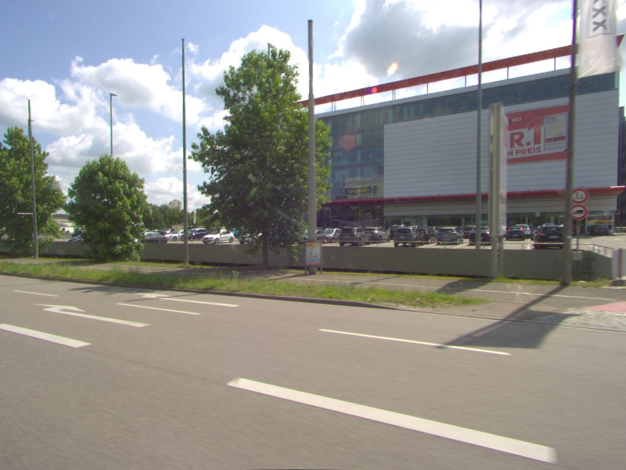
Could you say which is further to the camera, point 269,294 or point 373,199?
point 373,199

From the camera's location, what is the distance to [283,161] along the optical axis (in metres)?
17.1

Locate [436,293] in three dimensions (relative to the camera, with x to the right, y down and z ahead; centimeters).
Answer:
(310, 142, 988)

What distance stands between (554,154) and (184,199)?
6266cm

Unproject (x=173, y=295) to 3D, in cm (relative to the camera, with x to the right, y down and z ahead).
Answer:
(-431, 179, 1162)

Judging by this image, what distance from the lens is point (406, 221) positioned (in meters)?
74.5

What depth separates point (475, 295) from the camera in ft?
33.9

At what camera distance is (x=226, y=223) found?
17.1 metres

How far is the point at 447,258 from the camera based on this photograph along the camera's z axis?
19888mm

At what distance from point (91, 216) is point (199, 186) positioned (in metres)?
10.3

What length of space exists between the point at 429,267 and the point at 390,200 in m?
50.4

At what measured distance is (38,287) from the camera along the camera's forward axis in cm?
1357

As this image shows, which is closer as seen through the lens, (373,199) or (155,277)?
(155,277)

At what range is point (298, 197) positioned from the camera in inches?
689

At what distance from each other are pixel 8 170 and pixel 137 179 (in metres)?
14.1

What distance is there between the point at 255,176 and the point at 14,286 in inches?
405

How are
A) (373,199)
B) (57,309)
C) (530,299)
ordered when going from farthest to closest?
1. (373,199)
2. (530,299)
3. (57,309)

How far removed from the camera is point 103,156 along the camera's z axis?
967 inches

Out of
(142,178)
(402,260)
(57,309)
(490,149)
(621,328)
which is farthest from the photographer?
(142,178)

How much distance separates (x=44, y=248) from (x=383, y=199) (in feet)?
173

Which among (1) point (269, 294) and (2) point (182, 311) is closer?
(2) point (182, 311)

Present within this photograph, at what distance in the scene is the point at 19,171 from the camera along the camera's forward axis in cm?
2975

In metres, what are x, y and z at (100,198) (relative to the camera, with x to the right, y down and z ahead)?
(-13.55, -2.21, 23.81)
